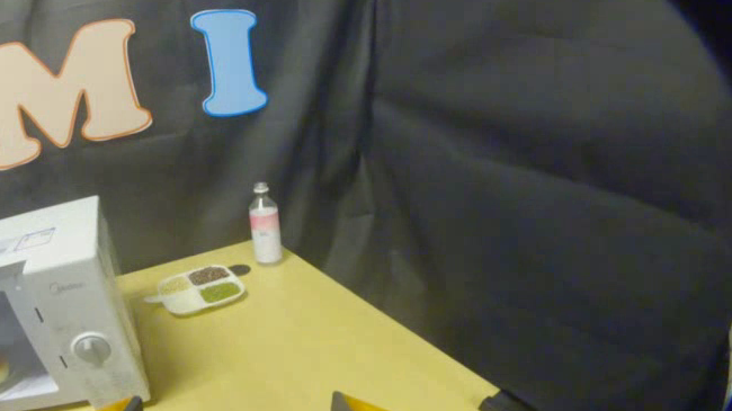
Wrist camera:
I'm wondering how far pixel <39, 246> is from the table at <286, 369>. Measure in centimetres.
36.3 centimeters
How far does pixel <239, 73> sit from the microwave oven at <5, 313>? Measure in centimetres.
74.3 centimeters
Which is farther away in this picture, pixel <39, 246> or the microwave oven at <5, 313>?
The microwave oven at <5, 313>
The table at <286, 369> — depth? Measure in centimetres.
43.0 centimeters
Can you tell how far pixel <292, 56> is from the camera? Measure in centimetres.
81.4 centimeters
I'd like the distance from the camera to pixel <239, 73>. Measure in centimetres.
74.2 centimeters
Can you tell how far pixel <101, 5> is from the camera? Measure in centimetres.
49.6 centimeters
Work out how far pixel <292, 56> is from pixel <9, 163>. Measure in centimetres.
69.9 centimeters
